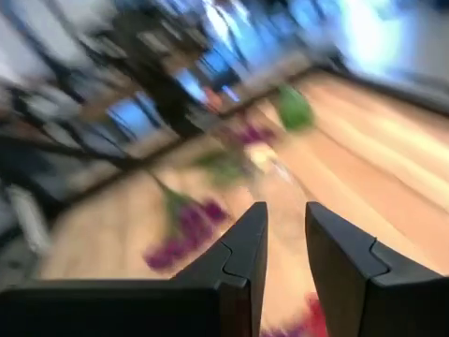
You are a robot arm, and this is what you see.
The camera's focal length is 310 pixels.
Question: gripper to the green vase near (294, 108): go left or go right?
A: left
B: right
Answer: B

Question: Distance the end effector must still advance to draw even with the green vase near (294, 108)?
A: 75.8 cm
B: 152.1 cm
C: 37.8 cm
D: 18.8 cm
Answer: C

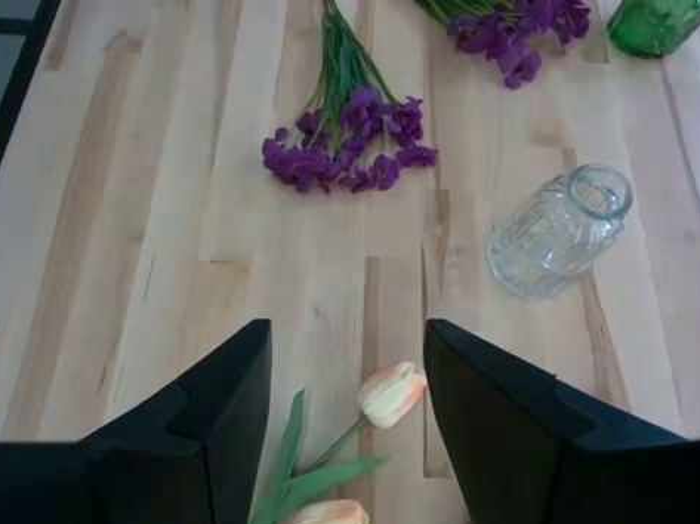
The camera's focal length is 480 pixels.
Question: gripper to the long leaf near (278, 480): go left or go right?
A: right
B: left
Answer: B

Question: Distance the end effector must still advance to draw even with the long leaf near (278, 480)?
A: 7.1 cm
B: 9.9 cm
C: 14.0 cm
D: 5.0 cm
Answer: C

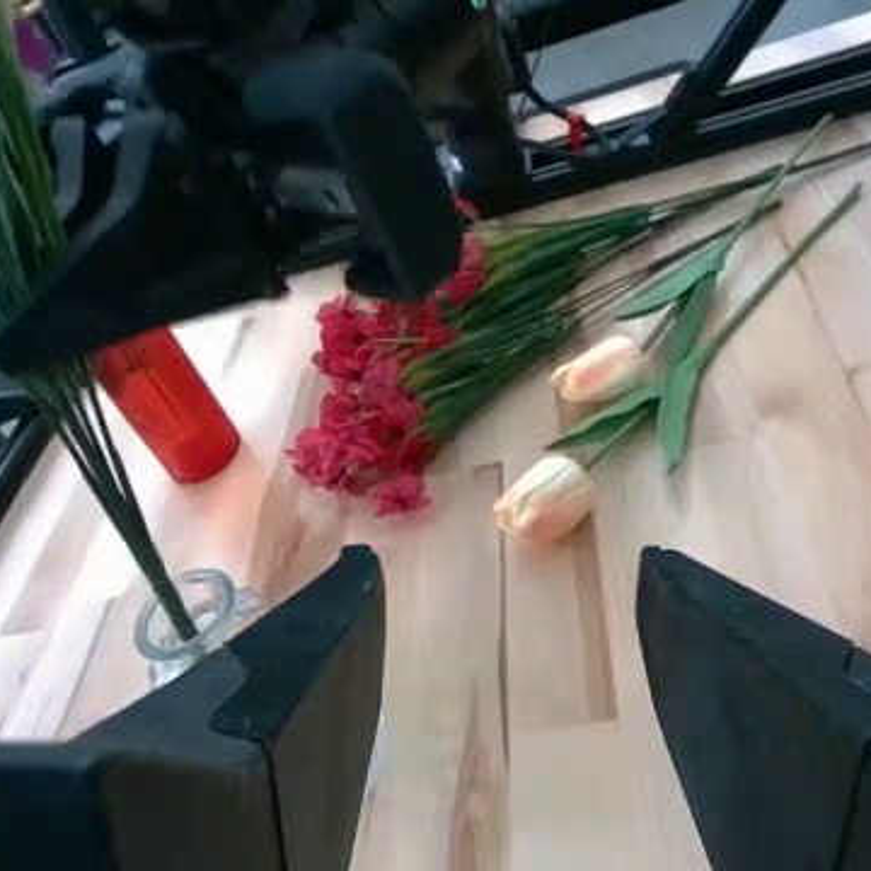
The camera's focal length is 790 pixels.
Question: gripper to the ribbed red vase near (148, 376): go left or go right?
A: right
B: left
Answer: B

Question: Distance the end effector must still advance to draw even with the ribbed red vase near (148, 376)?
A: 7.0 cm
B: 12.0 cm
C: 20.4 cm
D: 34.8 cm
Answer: D

